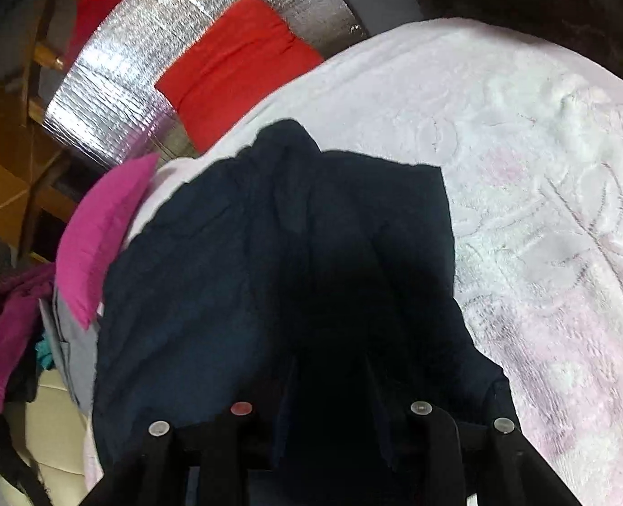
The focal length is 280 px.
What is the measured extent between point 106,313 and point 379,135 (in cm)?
37.0

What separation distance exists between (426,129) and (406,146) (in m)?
0.026

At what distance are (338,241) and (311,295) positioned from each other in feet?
0.108

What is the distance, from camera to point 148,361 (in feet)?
0.611

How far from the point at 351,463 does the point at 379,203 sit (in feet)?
0.456

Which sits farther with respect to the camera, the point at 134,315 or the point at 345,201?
the point at 134,315

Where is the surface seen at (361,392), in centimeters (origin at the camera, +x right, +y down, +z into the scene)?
(2.1, 6.1, 10.9)

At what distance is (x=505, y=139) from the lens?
0.516 ft

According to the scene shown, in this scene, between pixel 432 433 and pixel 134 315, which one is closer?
pixel 432 433

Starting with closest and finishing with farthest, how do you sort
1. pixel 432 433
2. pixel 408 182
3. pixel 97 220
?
pixel 432 433 → pixel 408 182 → pixel 97 220

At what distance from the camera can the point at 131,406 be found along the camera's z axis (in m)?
0.172

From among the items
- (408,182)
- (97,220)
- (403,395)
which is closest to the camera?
(403,395)

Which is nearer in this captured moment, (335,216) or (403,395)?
(403,395)

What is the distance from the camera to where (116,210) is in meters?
0.460

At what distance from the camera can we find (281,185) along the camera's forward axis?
209 millimetres

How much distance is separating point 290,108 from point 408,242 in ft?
1.210

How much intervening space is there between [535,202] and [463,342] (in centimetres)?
10.0

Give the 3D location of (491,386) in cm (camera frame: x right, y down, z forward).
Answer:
(7.6, 5.5, 8.9)

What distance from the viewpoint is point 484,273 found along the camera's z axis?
12.6 centimetres

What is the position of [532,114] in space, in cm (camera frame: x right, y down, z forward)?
(17.4, -12.0, 15.0)

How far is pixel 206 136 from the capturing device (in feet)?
2.017

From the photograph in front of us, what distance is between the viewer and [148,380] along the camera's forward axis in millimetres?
174

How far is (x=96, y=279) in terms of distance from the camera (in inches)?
18.29
